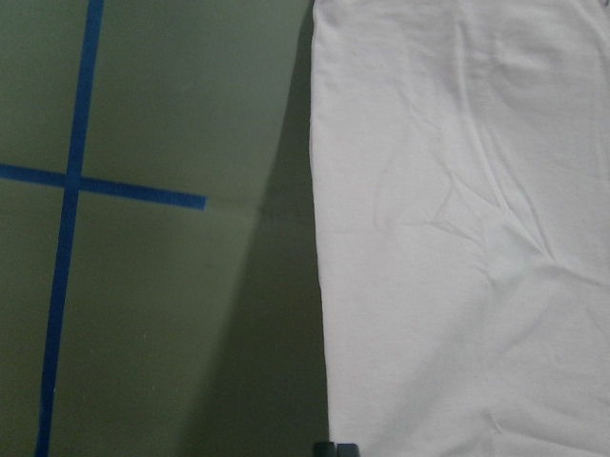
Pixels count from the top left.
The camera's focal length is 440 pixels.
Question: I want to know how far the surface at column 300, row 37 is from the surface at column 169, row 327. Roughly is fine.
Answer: approx. 0.22 m

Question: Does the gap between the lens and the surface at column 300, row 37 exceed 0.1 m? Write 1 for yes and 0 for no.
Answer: 1

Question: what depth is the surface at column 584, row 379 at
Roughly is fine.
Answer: approx. 0.30 m

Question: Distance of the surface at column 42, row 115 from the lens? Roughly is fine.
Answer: approx. 0.30 m

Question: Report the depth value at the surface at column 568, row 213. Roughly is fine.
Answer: approx. 0.31 m

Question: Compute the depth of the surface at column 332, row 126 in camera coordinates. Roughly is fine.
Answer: approx. 0.30 m

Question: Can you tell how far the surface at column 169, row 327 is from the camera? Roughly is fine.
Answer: approx. 0.32 m

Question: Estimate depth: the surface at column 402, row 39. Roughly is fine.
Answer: approx. 0.30 m

